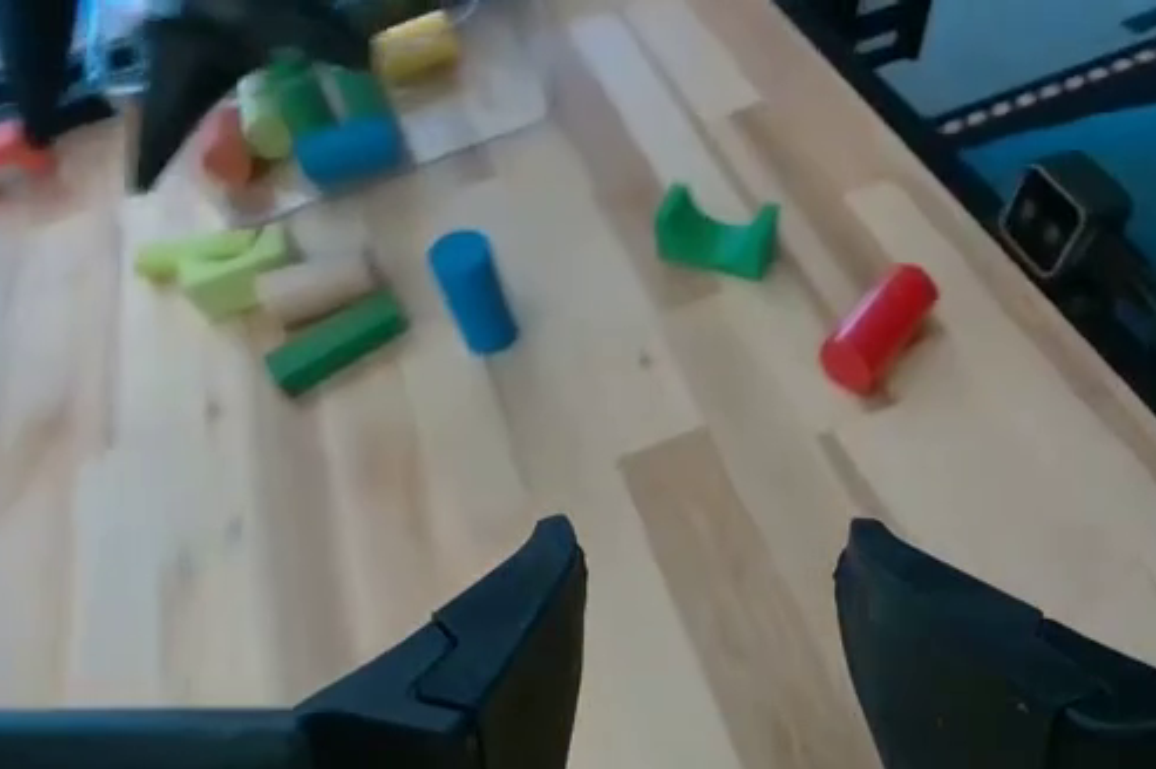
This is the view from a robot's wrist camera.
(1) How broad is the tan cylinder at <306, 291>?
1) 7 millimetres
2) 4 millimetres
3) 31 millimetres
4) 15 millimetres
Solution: 3) 31 millimetres
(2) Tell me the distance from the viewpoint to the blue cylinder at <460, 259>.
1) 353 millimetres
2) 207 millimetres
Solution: 1) 353 millimetres
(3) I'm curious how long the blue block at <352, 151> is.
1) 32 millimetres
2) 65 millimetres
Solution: 2) 65 millimetres
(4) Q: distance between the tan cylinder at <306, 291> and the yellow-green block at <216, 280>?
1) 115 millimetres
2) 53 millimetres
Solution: 2) 53 millimetres
